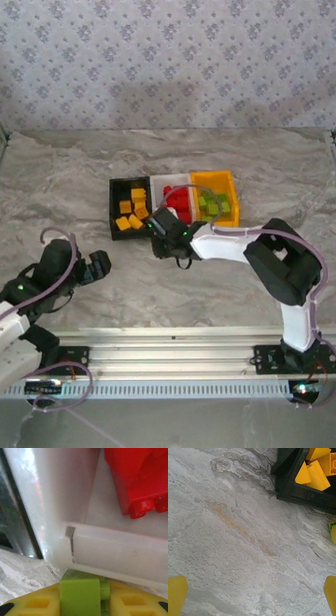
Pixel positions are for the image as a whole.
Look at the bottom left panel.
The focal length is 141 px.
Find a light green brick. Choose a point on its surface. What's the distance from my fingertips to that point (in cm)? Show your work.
Where the fingertips would meet: pixel (86, 587), depth ~ 9.3 cm
Light green brick: pixel (79, 592), depth ~ 6.8 cm
Forward = object depth - fingertip depth = 6.8 - 9.3 = -2.5 cm
Right of the fingertips ~ -0.4 cm
Down from the fingertips ~ -0.7 cm
Total distance = sqrt(forward**2 + right**2 + down**2) = sqrt((-2.5)**2 + (-0.4)**2 + (-0.7)**2) = 2.6 cm
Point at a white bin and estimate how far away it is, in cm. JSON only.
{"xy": [131, 556], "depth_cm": 5.3}
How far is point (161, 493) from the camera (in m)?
0.062
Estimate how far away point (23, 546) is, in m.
0.064
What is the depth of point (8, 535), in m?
0.062
